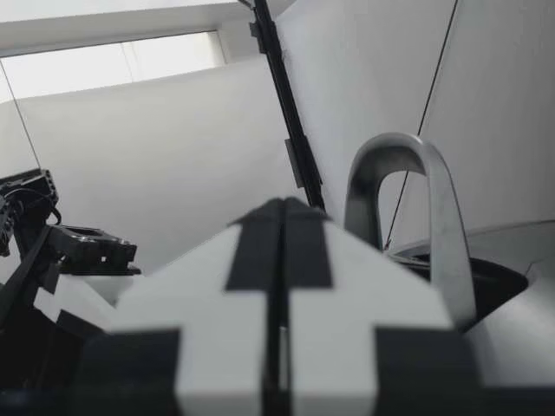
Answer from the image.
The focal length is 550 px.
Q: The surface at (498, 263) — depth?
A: 317 millimeters
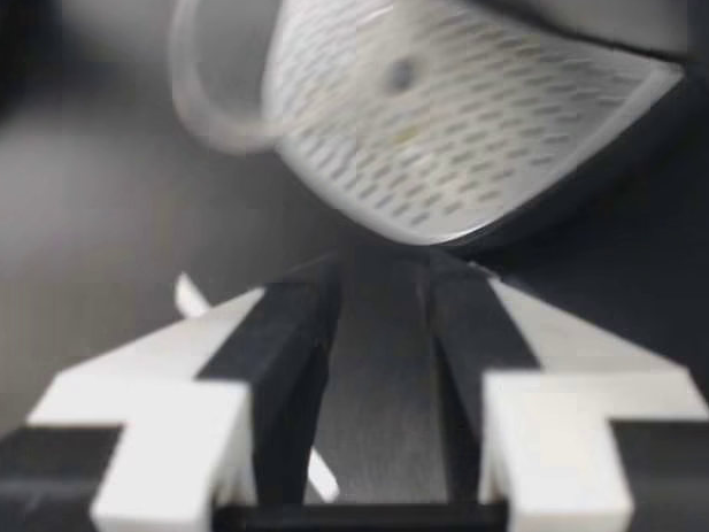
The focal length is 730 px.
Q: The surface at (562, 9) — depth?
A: 230 millimeters
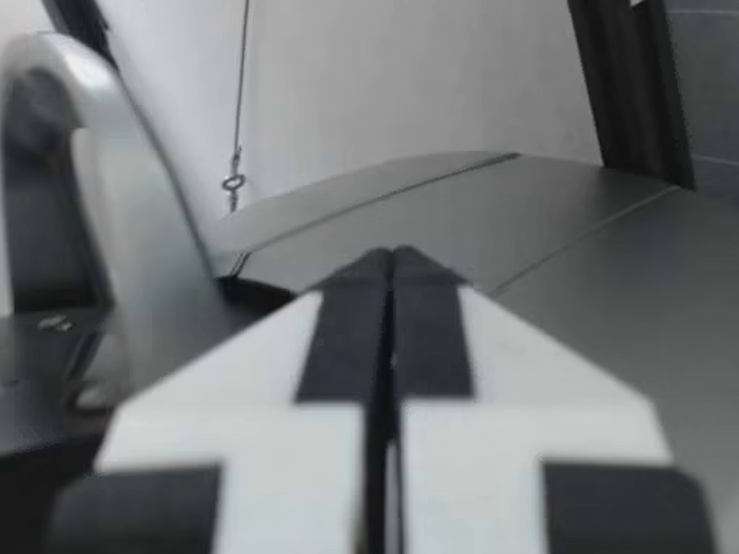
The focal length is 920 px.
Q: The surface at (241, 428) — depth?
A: 70 millimeters
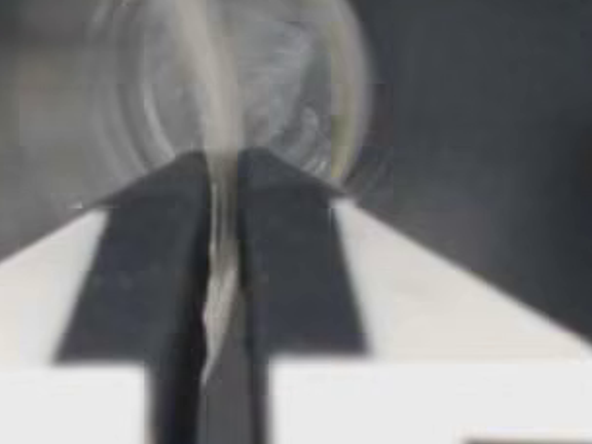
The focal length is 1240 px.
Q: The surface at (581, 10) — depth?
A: 205 millimeters
